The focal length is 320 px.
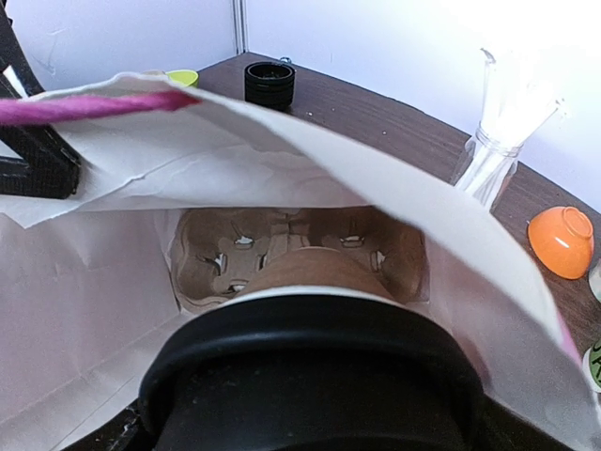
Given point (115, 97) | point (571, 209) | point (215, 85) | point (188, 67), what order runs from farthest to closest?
point (188, 67) > point (215, 85) > point (571, 209) > point (115, 97)

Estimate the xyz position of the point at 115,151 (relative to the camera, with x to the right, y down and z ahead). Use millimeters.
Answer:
(-55, -21, 80)

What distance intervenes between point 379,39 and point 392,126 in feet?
0.657

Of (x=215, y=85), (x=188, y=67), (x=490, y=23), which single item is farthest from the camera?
(x=188, y=67)

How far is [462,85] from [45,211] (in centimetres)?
62.5

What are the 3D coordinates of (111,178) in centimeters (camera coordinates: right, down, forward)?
(-6.0, -1.4, 8.6)

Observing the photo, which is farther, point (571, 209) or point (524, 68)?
point (571, 209)

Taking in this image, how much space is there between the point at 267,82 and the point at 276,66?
69mm

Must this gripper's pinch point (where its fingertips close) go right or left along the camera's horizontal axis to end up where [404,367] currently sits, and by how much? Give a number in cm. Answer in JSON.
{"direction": "right", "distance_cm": 1.8}

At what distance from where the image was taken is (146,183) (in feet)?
0.296

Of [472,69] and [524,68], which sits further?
[472,69]

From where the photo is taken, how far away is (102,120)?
0.071 metres

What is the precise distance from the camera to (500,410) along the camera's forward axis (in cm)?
6.1

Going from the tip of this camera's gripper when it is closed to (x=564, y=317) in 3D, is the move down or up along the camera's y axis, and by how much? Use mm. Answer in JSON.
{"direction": "down", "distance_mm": 63}

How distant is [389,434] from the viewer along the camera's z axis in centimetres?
4.3

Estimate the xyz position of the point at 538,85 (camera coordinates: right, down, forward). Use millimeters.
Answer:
(236, -139, 241)

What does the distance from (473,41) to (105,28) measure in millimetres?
739

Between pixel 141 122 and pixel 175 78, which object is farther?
pixel 175 78

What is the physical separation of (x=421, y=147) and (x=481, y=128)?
0.182 m

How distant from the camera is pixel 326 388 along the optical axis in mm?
49

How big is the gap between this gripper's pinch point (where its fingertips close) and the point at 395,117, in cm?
56.0

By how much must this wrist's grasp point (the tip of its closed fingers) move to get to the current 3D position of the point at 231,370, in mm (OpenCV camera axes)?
(-15, -27, -37)

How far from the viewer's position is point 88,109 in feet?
0.203

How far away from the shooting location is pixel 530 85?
24.8 centimetres

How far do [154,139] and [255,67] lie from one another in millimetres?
528

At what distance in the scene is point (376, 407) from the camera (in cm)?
4.7

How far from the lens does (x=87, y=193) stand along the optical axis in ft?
0.283
